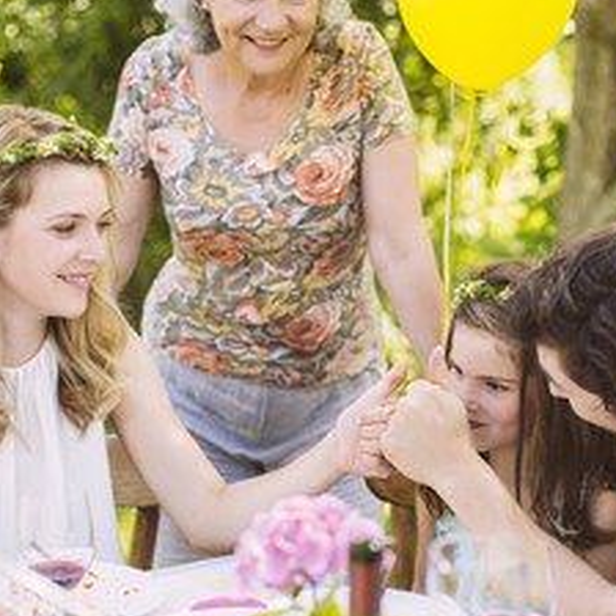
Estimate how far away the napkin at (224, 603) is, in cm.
183.9
